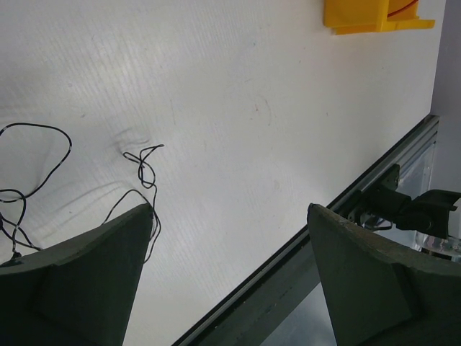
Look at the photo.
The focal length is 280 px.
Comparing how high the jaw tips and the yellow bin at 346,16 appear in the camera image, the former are lower.
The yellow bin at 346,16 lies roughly 11.8 inches from the fingertips.
